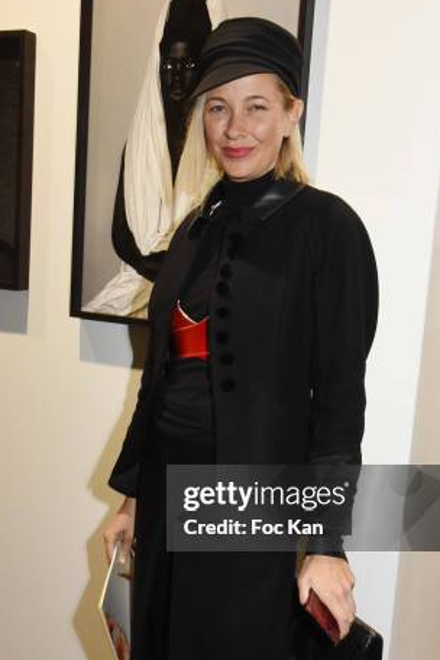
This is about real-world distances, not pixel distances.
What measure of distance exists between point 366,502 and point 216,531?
481mm

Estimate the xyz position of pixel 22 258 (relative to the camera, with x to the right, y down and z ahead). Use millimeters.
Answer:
(-506, -183, 1969)

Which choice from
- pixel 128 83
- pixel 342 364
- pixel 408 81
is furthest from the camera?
pixel 128 83

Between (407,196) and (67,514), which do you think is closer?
(407,196)

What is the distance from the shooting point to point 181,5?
67.5 inches

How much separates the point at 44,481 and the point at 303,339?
111cm

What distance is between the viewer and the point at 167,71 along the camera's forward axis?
1748 millimetres

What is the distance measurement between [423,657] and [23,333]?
1420 mm

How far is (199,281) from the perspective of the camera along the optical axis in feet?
4.32

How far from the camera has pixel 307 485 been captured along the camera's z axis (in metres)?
1.19

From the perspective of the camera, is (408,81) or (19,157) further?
(19,157)

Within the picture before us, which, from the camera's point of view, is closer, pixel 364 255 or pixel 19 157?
pixel 364 255

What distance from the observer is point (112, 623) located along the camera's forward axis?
4.72 feet

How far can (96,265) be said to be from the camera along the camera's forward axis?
187cm

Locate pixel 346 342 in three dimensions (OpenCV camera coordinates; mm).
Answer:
(195, 19, 1169)

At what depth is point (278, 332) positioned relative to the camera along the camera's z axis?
3.97 feet

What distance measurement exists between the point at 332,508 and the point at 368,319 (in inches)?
12.1

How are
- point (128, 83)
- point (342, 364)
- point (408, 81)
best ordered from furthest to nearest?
point (128, 83)
point (408, 81)
point (342, 364)

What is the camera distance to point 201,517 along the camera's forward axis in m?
1.25

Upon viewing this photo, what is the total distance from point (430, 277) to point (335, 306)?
0.45 m

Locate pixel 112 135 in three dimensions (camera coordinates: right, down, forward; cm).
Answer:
(-25, -46, 182)

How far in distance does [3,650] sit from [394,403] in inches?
54.7

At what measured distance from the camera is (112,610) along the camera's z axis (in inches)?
56.6
